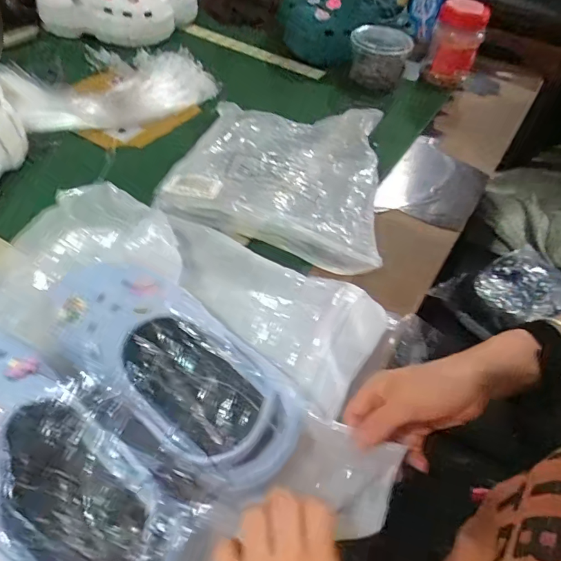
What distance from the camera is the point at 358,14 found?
0.882 metres

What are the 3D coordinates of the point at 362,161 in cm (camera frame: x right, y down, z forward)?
(11.6, -17.0, 61.9)

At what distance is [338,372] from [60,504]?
226mm

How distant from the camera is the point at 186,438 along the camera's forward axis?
0.293 meters

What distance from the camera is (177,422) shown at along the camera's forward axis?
29.5cm

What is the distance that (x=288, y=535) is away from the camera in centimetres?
26.1

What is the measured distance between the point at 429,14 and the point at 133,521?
3.987ft

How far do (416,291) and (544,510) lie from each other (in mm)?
441

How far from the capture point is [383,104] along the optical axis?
3.016 ft

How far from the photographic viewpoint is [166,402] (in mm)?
296

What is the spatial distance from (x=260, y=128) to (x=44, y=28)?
590mm

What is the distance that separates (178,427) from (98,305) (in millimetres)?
129

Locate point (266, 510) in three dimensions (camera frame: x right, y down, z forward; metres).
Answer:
(-0.009, 0.144, 0.271)

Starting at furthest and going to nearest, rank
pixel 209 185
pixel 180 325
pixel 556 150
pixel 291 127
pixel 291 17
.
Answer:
pixel 556 150
pixel 291 17
pixel 291 127
pixel 209 185
pixel 180 325

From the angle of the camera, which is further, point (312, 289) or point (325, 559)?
point (312, 289)

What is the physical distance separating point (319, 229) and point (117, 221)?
0.221 metres

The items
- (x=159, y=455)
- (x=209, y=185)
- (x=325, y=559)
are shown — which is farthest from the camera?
(x=209, y=185)

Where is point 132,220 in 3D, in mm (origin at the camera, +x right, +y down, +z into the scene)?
(-160, -64, 468)

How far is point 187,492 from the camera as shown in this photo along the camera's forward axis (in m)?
0.290

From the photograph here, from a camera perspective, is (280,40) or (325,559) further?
(280,40)

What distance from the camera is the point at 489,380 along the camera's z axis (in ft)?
1.085

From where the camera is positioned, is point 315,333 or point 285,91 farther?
point 285,91

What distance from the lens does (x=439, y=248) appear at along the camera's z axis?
2.025ft
